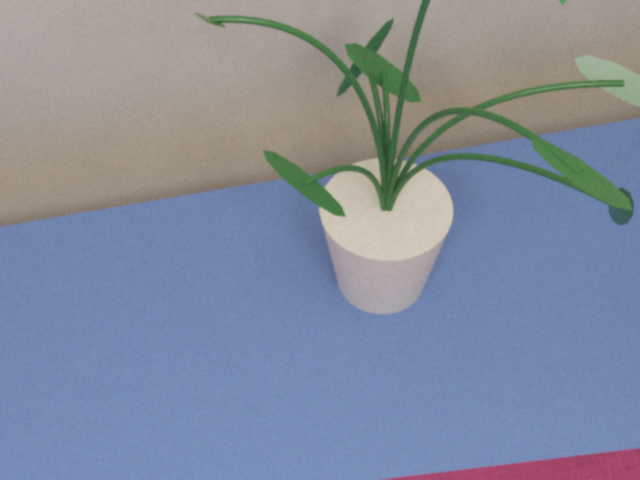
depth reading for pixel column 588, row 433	684 millimetres
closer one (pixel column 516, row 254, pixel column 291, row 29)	Pixel column 291, row 29
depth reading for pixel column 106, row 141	834 millimetres
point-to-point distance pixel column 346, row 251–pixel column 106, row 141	251 millimetres
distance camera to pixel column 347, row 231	686 millimetres
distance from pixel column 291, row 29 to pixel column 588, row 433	316 millimetres
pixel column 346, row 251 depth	679 millimetres
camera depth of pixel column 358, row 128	886 millimetres
